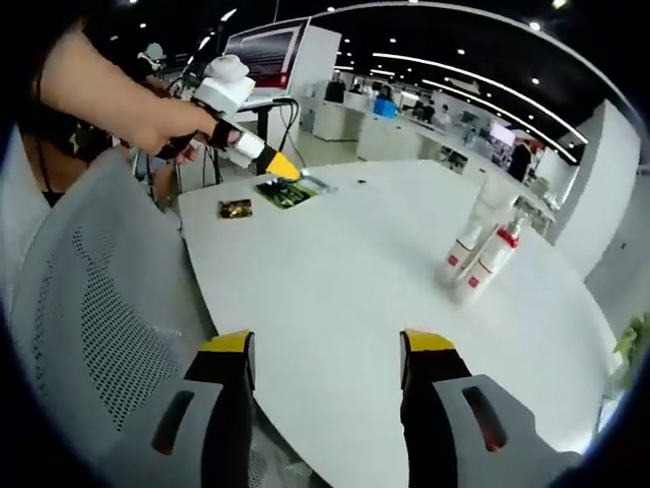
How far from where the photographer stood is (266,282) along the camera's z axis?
26.1 centimetres

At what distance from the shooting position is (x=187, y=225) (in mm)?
308

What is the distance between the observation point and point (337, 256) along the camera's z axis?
0.32 m

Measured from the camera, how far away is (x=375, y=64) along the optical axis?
4318 millimetres

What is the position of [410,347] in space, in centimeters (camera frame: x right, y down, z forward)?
(3.8, 4.9, 8.4)

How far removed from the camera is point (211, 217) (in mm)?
336

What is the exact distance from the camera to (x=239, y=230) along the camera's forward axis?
32.4cm

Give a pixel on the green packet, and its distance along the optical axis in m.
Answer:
[288, 191], 0.439 m

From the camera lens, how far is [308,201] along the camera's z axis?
1.392ft

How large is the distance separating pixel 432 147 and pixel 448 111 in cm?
284.7

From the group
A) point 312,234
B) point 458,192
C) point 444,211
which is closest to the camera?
point 312,234

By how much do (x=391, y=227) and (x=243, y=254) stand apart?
27.7 cm

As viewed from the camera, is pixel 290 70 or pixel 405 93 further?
pixel 405 93

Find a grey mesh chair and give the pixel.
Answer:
(91, 305)

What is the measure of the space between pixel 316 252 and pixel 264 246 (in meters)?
0.08

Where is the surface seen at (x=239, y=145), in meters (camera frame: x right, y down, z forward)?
(-0.100, -0.107, 0.213)

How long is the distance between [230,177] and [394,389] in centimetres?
211.4

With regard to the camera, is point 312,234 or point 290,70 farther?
point 290,70

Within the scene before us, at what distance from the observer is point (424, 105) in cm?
448.9
